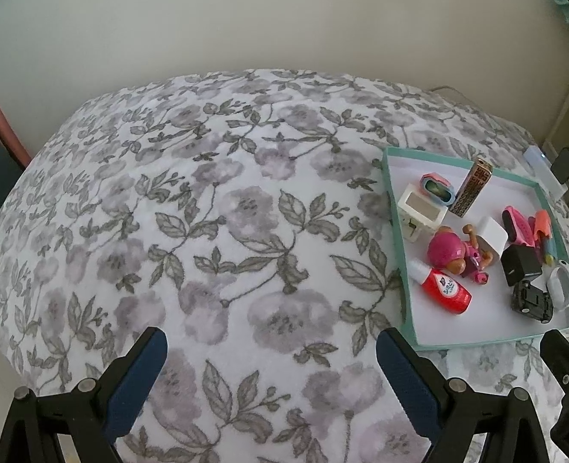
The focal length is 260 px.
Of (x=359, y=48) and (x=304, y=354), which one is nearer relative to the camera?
(x=304, y=354)

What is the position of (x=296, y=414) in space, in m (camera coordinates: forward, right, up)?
(0.175, 0.011, -0.145)

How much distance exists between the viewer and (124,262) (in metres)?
0.26

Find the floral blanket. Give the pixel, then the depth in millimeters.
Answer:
(207, 241), 268 millimeters

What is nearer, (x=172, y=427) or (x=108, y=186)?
(x=172, y=427)

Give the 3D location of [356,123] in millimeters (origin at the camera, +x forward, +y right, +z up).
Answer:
(366, 109, 165)

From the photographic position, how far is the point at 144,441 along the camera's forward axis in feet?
0.51

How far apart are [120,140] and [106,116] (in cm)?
17.4

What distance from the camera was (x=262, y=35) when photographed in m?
0.46

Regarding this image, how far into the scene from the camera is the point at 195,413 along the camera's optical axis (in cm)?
17.5

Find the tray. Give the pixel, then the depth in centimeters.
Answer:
[399, 236], 23.4 centimeters

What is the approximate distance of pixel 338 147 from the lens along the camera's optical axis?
1.078ft

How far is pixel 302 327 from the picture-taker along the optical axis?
216 millimetres

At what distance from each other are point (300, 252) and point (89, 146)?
0.49 m

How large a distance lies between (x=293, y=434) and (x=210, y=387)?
0.264 feet

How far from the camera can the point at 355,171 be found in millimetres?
311

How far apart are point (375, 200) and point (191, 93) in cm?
42.3

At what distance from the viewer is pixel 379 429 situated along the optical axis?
161 millimetres

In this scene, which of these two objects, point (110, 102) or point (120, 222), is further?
point (110, 102)
